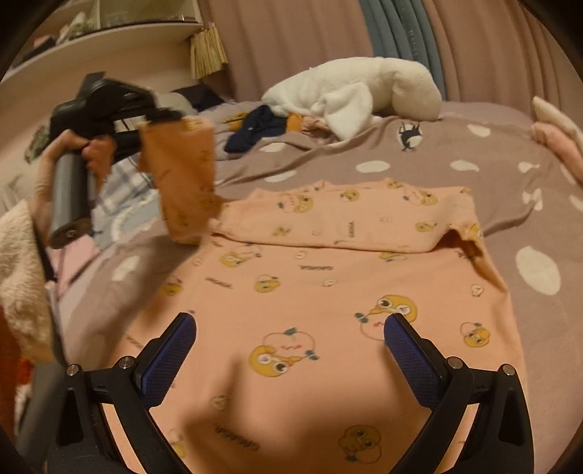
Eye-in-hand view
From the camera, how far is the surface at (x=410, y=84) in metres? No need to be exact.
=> 0.37
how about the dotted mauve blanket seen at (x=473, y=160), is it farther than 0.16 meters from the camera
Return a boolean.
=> True
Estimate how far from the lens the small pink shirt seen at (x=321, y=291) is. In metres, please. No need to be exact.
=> 0.19
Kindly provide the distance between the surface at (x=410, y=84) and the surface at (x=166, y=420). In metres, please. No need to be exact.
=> 0.69
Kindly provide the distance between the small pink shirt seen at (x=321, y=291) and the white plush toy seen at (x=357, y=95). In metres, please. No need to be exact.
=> 0.52
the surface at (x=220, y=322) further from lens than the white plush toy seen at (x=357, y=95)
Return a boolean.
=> False
